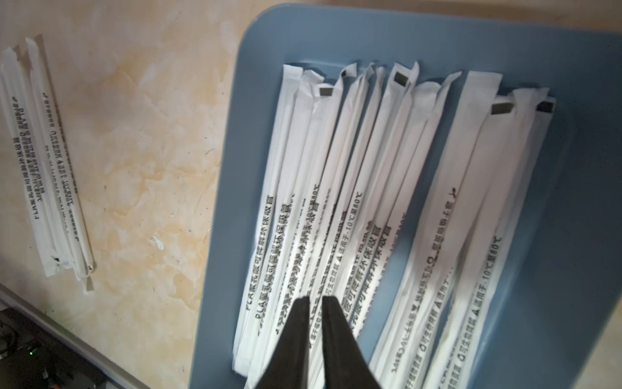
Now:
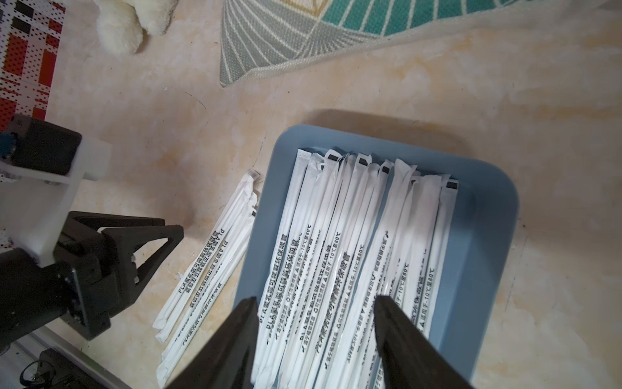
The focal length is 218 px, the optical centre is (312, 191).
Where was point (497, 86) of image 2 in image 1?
out of view
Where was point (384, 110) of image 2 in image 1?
out of view
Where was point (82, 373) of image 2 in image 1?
[50, 339]
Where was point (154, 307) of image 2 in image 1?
[126, 276]
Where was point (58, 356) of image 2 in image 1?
[20, 318]
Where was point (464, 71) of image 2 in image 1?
out of view
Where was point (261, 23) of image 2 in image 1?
out of view
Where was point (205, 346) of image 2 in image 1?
on the gripper
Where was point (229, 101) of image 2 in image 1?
out of view
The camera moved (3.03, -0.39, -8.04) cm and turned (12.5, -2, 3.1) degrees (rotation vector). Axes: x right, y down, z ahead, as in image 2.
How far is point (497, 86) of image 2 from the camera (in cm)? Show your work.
In image 1: out of view, so can't triangulate
Estimated depth ~ 18.7 cm
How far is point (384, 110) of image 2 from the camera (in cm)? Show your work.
In image 1: out of view, so can't triangulate
Estimated depth ~ 21.5 cm
